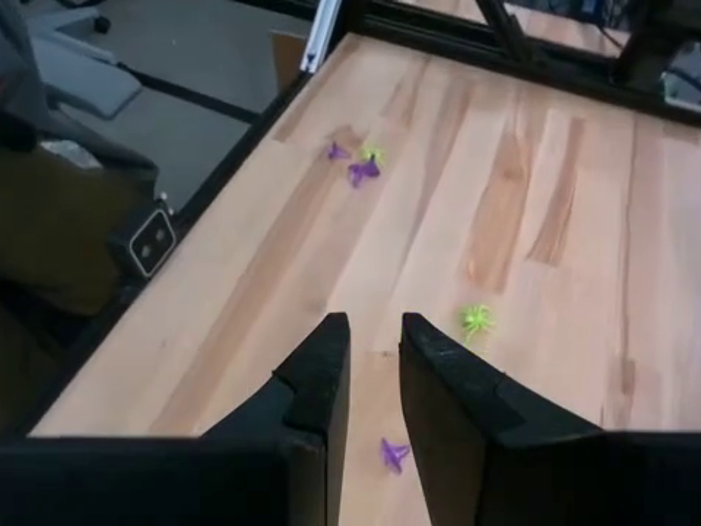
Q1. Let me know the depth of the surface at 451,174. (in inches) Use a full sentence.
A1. The camera sees the surface at 451,174 at a depth of 19.1 inches.

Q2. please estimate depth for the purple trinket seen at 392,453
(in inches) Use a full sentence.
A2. The camera is separated from the purple trinket seen at 392,453 by 12.6 inches.

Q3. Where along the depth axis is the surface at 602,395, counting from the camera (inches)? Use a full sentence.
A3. Seen from the camera, the surface at 602,395 lies at a depth of 14.1 inches.

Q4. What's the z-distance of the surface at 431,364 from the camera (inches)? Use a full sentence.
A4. The camera sees the surface at 431,364 at a depth of 3.2 inches.

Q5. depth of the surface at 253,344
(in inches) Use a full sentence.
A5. The distance from the camera to the surface at 253,344 is 14.1 inches.

